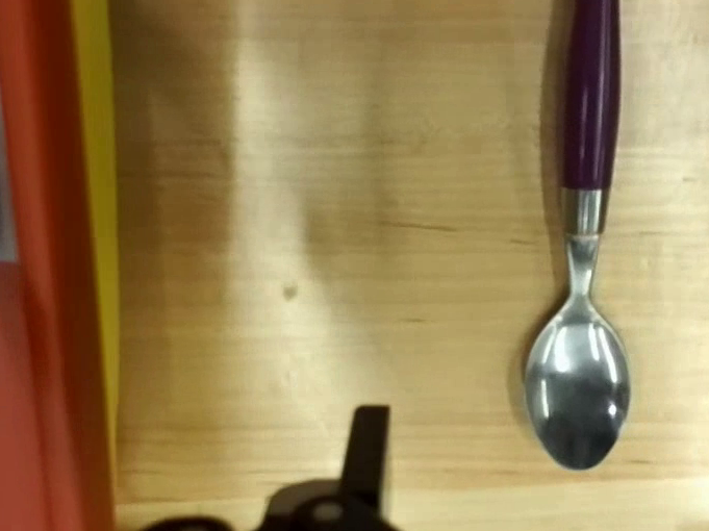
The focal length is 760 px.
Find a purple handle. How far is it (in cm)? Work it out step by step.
Position in the image: (596, 32)
Endpoints: (566, 87), (619, 89)
Size in the image = √((619 − 566)² + (89 − 87)²) = 53 px
Physical size ≈ 1.3 cm
Depth = focal length × physical size ÷ size in the image = 760 × 1.3 ÷ 53 = 18.6 cm
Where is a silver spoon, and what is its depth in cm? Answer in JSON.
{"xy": [577, 379], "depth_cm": 22.5}
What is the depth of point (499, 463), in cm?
23.8
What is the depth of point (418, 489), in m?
0.239
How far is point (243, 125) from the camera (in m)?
0.194
